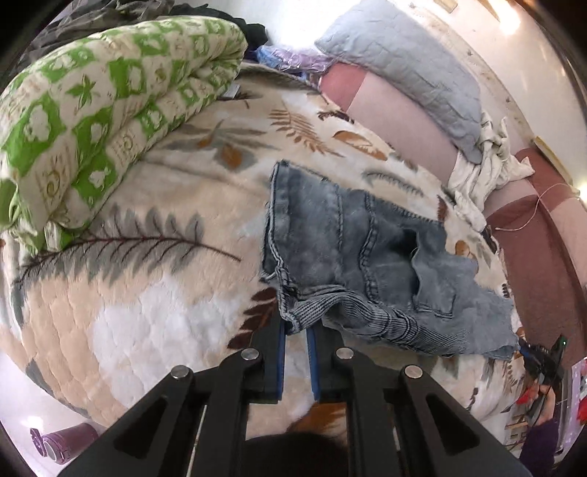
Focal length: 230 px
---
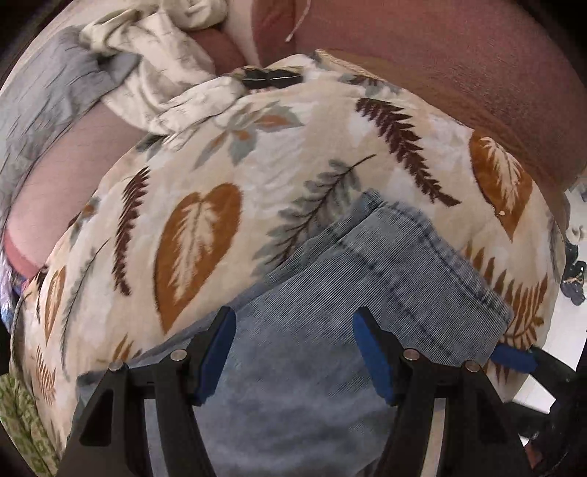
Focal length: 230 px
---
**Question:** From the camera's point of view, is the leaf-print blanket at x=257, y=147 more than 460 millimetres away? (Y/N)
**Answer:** N

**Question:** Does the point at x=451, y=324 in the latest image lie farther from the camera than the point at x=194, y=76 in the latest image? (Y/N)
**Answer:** N

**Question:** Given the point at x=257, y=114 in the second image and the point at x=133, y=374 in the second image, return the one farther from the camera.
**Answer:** the point at x=257, y=114 in the second image

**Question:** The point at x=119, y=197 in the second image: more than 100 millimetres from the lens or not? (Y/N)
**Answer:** Y

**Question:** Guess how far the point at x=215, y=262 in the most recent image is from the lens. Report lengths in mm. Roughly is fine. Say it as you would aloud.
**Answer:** two hundred twenty millimetres

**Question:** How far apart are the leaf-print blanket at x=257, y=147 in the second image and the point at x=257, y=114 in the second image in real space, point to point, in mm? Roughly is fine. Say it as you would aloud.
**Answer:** eighty-four millimetres

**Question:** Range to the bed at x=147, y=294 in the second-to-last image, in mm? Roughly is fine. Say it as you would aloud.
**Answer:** one hundred forty millimetres

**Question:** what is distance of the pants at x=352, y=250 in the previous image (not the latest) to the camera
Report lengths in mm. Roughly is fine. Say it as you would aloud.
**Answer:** two hundred two millimetres

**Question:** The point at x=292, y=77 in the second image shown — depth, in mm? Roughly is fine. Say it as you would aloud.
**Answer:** three hundred eleven millimetres

